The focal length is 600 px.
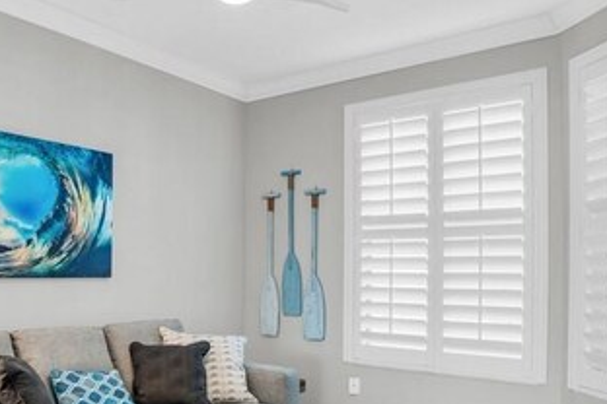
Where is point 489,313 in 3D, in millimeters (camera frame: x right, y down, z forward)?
(1087, 696, 3912)

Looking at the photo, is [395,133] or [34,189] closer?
[34,189]

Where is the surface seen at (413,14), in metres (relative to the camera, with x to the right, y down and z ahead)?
(0.58, -1.05, 3.81)

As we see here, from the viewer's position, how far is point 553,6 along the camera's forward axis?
385cm

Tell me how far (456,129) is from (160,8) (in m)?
1.97

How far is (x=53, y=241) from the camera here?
10.5 ft

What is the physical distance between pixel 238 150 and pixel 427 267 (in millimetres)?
1738

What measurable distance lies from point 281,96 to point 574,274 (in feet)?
7.81

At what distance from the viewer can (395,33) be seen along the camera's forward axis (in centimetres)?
408

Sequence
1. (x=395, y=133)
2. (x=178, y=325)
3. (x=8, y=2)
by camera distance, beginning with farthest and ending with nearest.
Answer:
(x=395, y=133)
(x=178, y=325)
(x=8, y=2)

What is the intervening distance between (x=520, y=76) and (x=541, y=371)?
174cm

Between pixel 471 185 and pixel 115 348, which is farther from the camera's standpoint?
pixel 471 185

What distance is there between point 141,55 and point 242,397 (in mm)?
2280

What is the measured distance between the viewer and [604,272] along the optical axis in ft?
11.3

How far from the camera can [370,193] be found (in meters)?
4.39

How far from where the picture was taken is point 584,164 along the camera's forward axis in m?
3.65

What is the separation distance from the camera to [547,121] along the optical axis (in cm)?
391

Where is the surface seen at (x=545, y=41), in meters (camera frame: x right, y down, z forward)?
(1.34, -0.89, 3.98)

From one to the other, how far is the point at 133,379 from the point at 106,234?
3.11 feet

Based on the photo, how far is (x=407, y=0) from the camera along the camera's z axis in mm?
3625

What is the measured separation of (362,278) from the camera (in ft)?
14.3

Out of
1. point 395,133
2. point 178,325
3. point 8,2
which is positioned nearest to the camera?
point 8,2

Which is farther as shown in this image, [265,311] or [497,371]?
[265,311]
